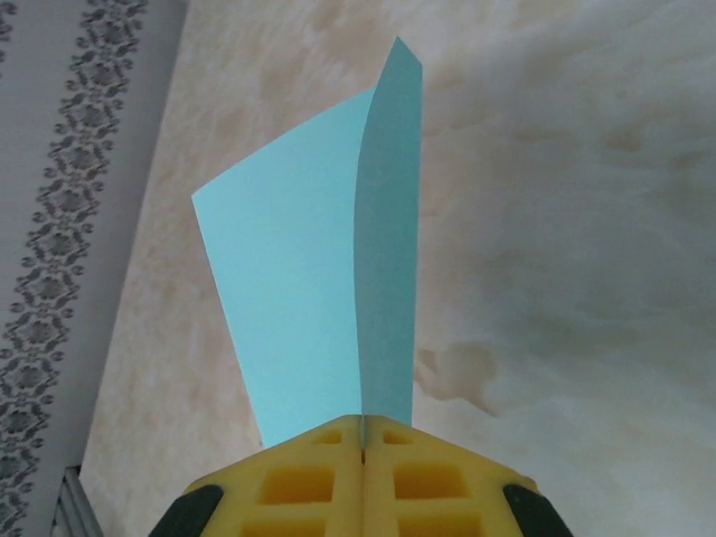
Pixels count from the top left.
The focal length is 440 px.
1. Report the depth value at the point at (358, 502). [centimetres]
6.0 cm or so.
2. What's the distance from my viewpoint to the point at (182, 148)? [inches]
I'd say 19.6 in.
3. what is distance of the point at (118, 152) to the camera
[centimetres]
Its depth is about 61.2 cm.
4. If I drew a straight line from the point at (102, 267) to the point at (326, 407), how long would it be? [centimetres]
roughly 60.5 cm
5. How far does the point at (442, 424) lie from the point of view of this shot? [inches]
It's 7.5 in away.
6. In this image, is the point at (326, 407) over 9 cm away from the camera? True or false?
True.
